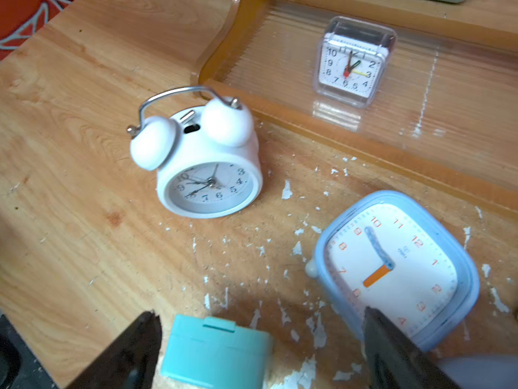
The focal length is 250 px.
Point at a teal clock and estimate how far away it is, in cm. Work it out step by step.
Pixel: (216, 354)
Edges: (168, 341), (268, 368)
Size in pixels = √((268 − 168)² + (368 − 341)²) = 104 px
Actual size ≈ 6.0 cm
Distance = focal length × actual size ÷ size in pixels = 250 × 6.0 ÷ 104 = 14.4 cm
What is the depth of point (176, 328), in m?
0.151
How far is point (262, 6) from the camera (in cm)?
32.6
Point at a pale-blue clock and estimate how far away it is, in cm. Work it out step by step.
Pixel: (397, 269)
Edges: (343, 320), (445, 229)
Size in pixels = √((445 − 343)² + (320 − 229)²) = 137 px
Actual size ≈ 9.3 cm
Distance = focal length × actual size ÷ size in pixels = 250 × 9.3 ÷ 137 = 17.0 cm
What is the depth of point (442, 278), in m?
0.174
